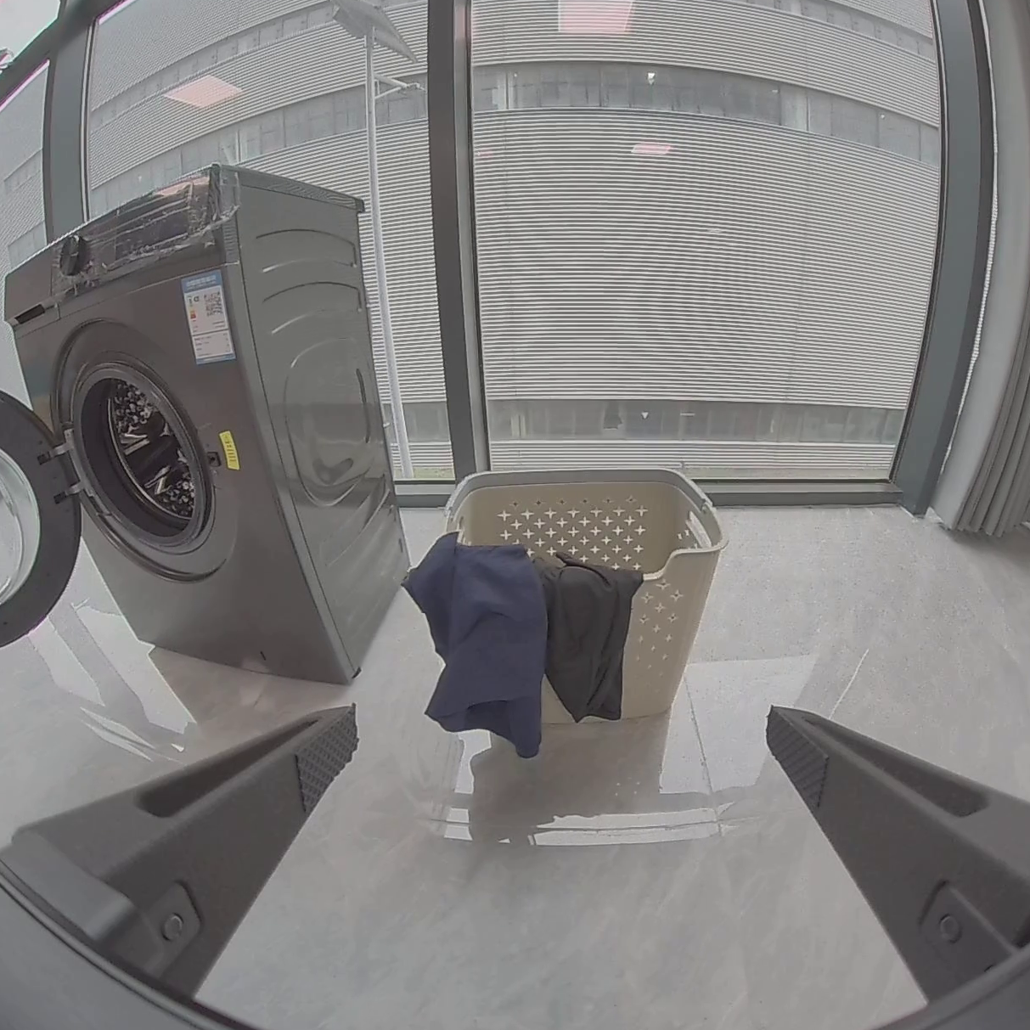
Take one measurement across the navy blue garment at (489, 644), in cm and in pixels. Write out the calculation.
Physical size ≈ 12.9 cm
Endpoints: (439, 654), (546, 635)
Apparent size = √((546 - 439)² + (654 - 635)²) = 109 px
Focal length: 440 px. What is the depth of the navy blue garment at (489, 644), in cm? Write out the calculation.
Distance from the camera = focal length · physical size / apparent size = 440 · 12.9 / 109 = 52.1 cm
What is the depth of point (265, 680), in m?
0.73
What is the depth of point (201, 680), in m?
0.71
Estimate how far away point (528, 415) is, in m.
1.32
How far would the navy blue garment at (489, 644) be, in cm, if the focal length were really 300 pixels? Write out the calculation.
Distance from the camera = focal length · physical size / apparent size = 300 · 12.9 / 109 = 35.5 cm
